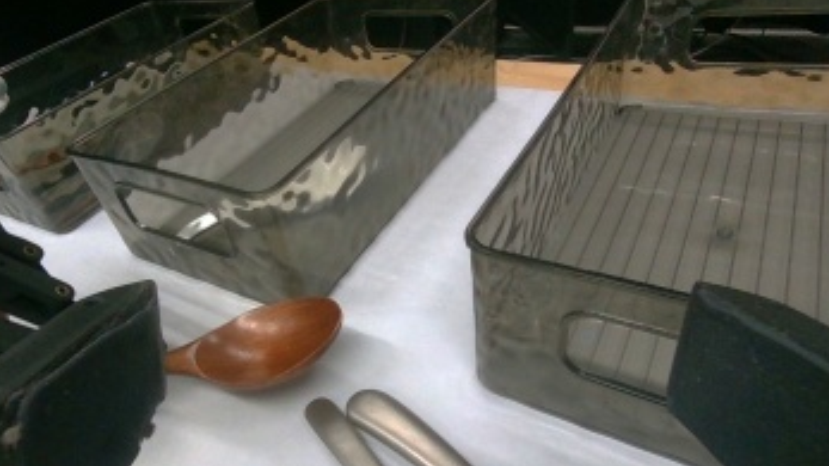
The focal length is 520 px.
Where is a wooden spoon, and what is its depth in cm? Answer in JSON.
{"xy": [263, 350], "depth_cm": 21.8}
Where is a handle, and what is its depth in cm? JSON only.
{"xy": [378, 414], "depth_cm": 20.8}
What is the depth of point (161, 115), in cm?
33.2
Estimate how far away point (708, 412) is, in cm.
7.6
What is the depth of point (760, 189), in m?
0.268
